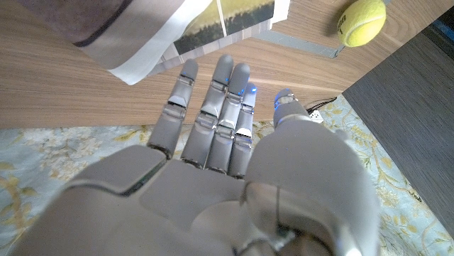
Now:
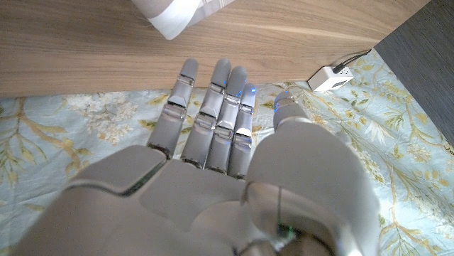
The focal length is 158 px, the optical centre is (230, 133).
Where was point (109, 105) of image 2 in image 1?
[71, 140]
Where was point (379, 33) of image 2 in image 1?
[341, 86]
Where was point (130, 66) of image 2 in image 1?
[96, 105]
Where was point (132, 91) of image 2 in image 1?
[99, 126]
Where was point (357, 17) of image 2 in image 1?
[316, 73]
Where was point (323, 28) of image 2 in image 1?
[287, 80]
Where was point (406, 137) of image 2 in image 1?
[374, 180]
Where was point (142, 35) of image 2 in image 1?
[107, 80]
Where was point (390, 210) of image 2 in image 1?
out of view
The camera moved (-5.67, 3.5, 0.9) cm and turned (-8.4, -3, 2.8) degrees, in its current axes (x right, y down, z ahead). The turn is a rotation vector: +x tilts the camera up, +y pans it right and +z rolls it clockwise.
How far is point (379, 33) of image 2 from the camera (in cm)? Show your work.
Match in image 1: (341, 86)
Lens distortion: small, but non-square pixels can throw off triangulation
Estimated depth ≈ 46.2 cm
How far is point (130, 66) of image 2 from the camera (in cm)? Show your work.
Match in image 1: (96, 105)
Lens distortion: small, but non-square pixels can throw off triangulation
Estimated depth ≈ 30.2 cm
